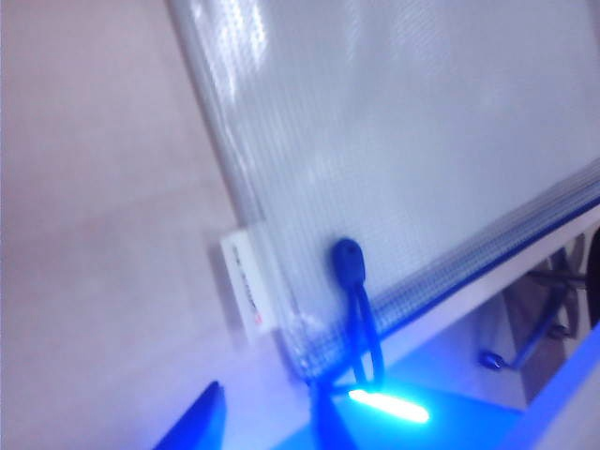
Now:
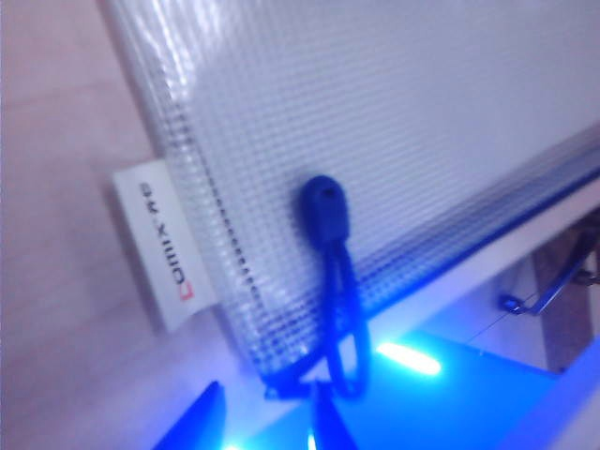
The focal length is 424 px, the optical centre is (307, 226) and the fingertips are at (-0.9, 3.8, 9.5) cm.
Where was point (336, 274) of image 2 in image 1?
[356, 307]
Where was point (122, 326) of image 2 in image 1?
[216, 342]
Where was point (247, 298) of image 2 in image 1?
[297, 325]
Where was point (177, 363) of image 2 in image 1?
[250, 370]
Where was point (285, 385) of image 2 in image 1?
[323, 388]
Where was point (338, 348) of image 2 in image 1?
[361, 360]
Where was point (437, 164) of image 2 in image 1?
[425, 227]
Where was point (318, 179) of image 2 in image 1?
[343, 241]
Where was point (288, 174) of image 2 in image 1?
[323, 238]
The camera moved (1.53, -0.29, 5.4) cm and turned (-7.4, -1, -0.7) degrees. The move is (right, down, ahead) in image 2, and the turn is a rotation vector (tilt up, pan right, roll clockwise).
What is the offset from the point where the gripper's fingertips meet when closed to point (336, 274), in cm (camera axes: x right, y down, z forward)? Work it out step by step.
Same point in image 1: (356, 307)
Lens distortion: small
Corrected for the turn = (356, 307) rotated by (7.4, 1, 0.7) degrees = (362, 252)
Disparity in x = 362 - 336 = 26 px
Pixels from centre = 362 - 307 = 55 px
Depth = (focal length * move right - pixels from centre * move ahead) / disparity = (424 * 1.53 - 55 * 5.4) / 26 = (648.72 - 297) / 26 = 351.72 / 26 = 13.5 cm
Right of the camera = (x - centre x) * depth / focal length = (336 - 307) * 13.5 / 424 = 0.9 cm
Down from the camera = (y - centre y) * depth / focal length = (274 - 226) * 13.5 / 424 = 1.5 cm
Offset = (right, down, depth) - fingertips = (0.9, 1.5, 13.5) - (-0.9, 3.8, 9.5) = (1.8, -2.3, 4.0) cm
Between the fingers? no
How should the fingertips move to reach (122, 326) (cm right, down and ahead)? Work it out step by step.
Same point in image 1: (216, 342)
Lens distortion: small
Corrected for the turn = (216, 342) rotated by (7.4, 1, 0.7) degrees = (225, 284)
Disparity in x = 225 - 122 = 103 px
Pixels from centre = 225 - 307 = -82 px
Depth = (focal length * move right - pixels from centre * move ahead) / disparity = (424 * 1.53 - (-82) * 5.4) / 103 = (648.72 - (-442.8)) / 103 = 1091.52 / 103 = 10.6 cm
Right of the camera = (x - centre x) * depth / focal length = (122 - 307) * 10.6 / 424 = -4.6 cm
Down from the camera = (y - centre y) * depth / focal length = (326 - 226) * 10.6 / 424 = 2.5 cm
Offset = (right, down, depth) - fingertips = (-4.6, 2.5, 10.6) - (-0.9, 3.8, 9.5) = (-3.7, -1.3, 1.1) cm
Between the fingers? no
